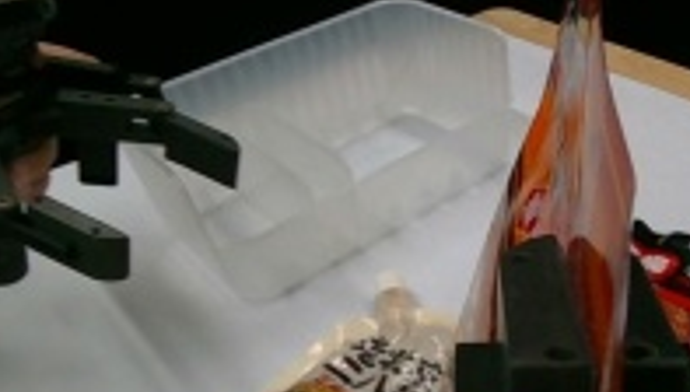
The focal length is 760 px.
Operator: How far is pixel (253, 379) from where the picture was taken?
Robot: About 41.3cm.
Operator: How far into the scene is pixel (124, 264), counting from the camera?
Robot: About 31.4cm.
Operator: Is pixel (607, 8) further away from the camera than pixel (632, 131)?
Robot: Yes.
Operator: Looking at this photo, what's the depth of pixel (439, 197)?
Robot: About 50.3cm.
